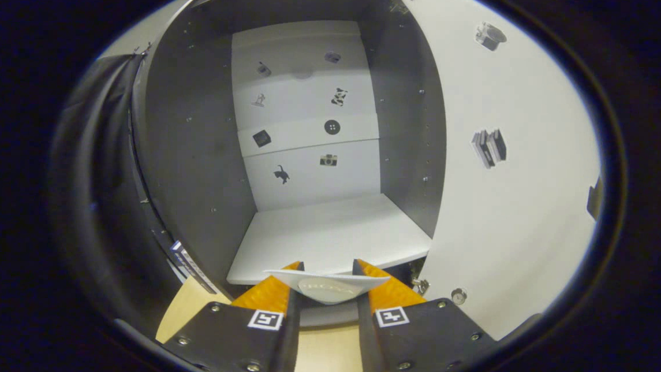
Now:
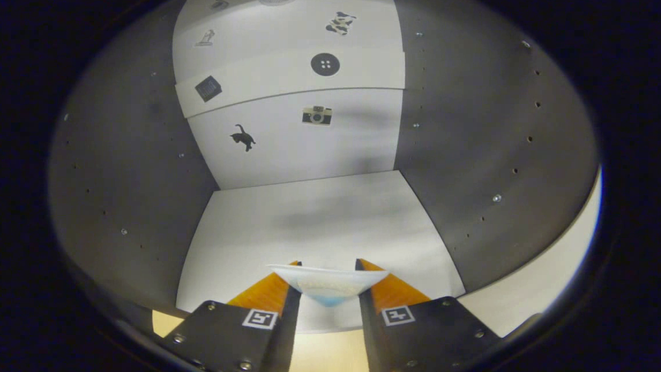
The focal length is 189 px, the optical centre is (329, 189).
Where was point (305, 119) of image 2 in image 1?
[321, 162]
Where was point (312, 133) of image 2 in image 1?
[326, 171]
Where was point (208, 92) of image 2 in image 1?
[261, 140]
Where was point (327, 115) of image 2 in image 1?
[334, 160]
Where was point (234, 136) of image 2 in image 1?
[275, 173]
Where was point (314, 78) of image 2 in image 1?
[326, 136]
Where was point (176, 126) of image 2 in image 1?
[238, 160]
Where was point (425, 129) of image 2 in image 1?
[392, 160]
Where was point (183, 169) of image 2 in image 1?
[241, 189]
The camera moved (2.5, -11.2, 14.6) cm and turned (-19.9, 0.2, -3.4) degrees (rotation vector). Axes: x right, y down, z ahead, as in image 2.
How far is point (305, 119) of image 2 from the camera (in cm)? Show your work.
Match in image 1: (321, 162)
Lens distortion: too large to triangulate
Estimated depth ≈ 26.7 cm
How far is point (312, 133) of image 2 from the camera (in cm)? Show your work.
Match in image 1: (326, 171)
Lens distortion: too large to triangulate
Estimated depth ≈ 28.6 cm
